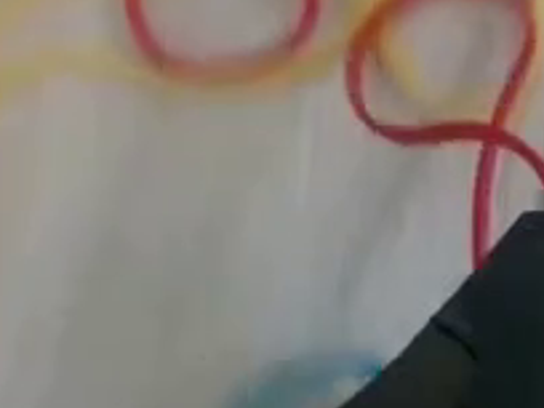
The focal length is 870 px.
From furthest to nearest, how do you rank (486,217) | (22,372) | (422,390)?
(22,372) > (486,217) > (422,390)

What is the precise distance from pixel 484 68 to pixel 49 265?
80 millimetres

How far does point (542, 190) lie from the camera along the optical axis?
135mm

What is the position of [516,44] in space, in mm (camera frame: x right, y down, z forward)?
(40, -27, 141)

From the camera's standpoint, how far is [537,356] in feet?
0.221

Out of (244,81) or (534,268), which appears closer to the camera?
(534,268)

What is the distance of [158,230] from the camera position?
155 millimetres

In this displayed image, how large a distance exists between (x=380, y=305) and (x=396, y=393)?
77 millimetres

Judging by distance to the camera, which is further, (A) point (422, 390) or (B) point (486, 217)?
(B) point (486, 217)

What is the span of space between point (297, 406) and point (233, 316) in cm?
1.8

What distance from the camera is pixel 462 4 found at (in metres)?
0.145

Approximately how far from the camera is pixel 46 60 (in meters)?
0.168

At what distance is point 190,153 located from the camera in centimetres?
15.6

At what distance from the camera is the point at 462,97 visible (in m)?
0.142

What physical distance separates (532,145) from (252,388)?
5.9 cm

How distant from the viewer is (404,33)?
0.147 meters

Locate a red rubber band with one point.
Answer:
(449, 60)

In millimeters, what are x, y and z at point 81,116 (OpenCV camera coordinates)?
(-32, -16, 164)
